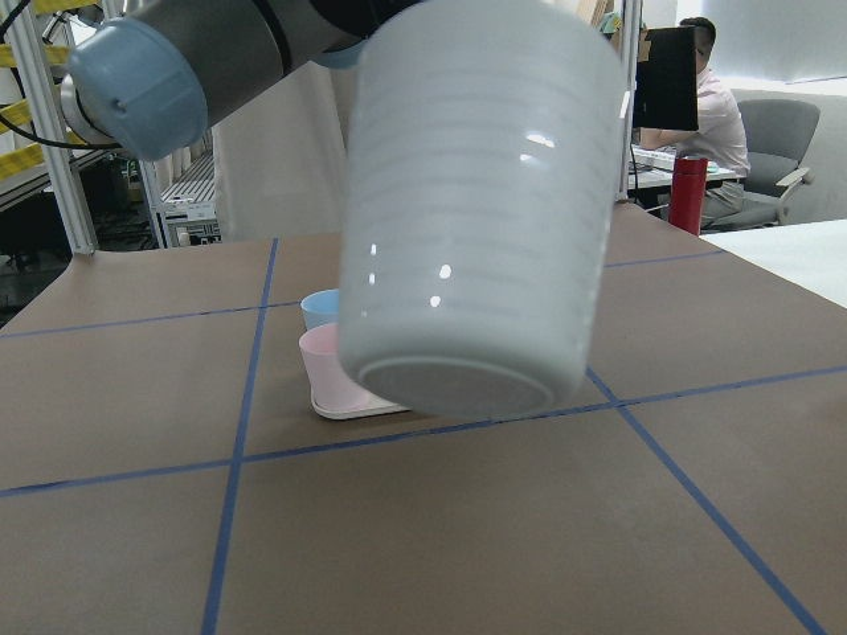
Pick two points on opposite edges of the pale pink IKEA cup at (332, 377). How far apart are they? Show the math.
True size ≈ 9.7 cm
Opposite edges: (309, 329), (348, 409)
Apparent size = √((348 − 309)² + (409 − 329)²) = 89 px
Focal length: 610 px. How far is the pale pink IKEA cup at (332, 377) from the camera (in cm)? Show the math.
Depth = focal length × true size / apparent size = 610 × 9.7 / 89 = 66.5 cm
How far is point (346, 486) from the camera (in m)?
0.56
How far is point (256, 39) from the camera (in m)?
0.42
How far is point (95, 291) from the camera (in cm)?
107.6
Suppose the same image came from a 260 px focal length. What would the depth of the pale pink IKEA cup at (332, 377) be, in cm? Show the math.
Depth = focal length × true size / apparent size = 260 × 9.7 / 89 = 28.3 cm
